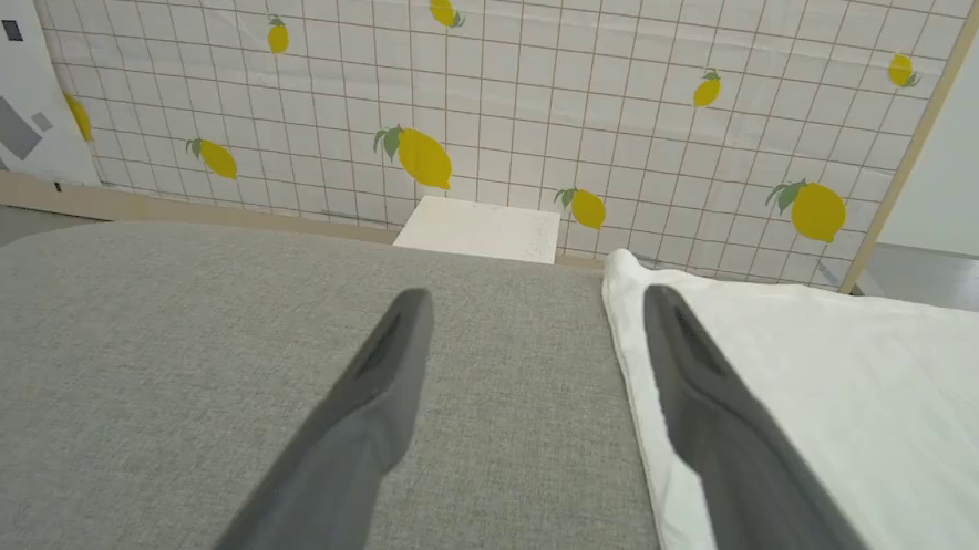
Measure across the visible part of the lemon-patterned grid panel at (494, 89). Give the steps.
Physical size ≈ 128.6 cm
Opposite edges: (65, 89), (939, 89)
Apparent size = 939 - 65 = 874 px
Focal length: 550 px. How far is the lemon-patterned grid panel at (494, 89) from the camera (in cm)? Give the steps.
Depth = focal length × physical size / apparent size = 550 × 128.6 / 874 = 80.9 cm
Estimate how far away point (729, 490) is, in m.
0.084
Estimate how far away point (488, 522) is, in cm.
18.8
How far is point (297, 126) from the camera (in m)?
0.844
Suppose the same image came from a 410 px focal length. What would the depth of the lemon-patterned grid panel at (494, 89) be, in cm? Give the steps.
Depth = focal length × physical size / apparent size = 410 × 128.6 / 874 = 60.3 cm
